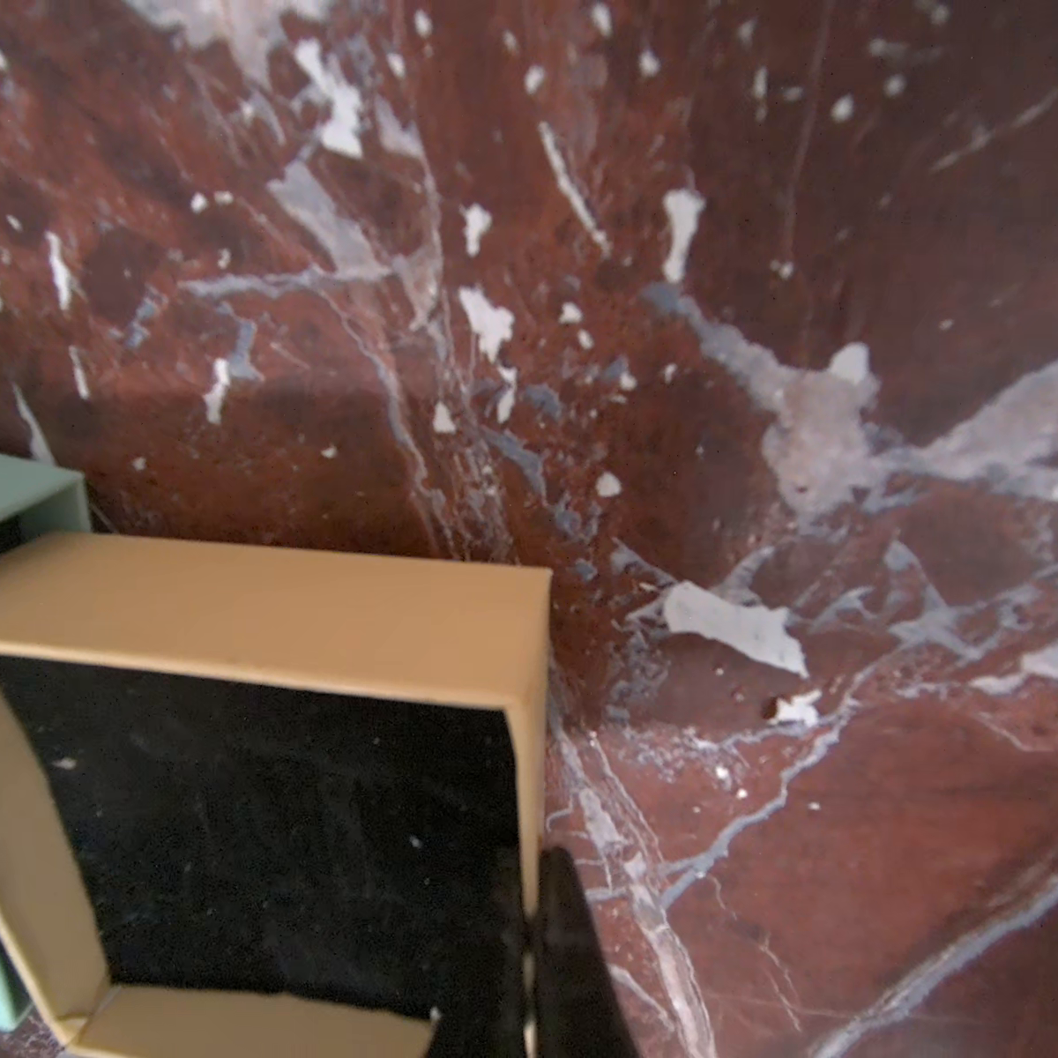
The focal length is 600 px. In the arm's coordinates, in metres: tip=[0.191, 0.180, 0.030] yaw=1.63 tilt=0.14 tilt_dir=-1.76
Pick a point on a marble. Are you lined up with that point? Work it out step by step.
Marble: pixel (882, 321)
Spot straight below the gripper: (546, 753)
Offset right in the picture ≈ 0.045 m
Offset up in the picture ≈ 0.076 m
Picture right, in the arm's axes = (cos(yaw), sin(yaw)) = (cos(1.63), sin(1.63)) = (-0.059, 0.998)
Picture up, in the arm's axes = (-sin(yaw), cos(yaw)) = (-0.998, -0.059)
Move = offset right × picture right + offset up × picture up = 0.045 × (-0.059, 0.998) + 0.076 × (-0.998, -0.059) = (-0.079, 0.040) m
Goal = tip + move = (0.191, 0.180) + (-0.079, 0.040) = (0.112, 0.220) m
Distance to move = √((-0.079)² + 0.040²) = 0.089 m
Lined up (within 0.02 m)? 0.089 ≥ 0.02, so no
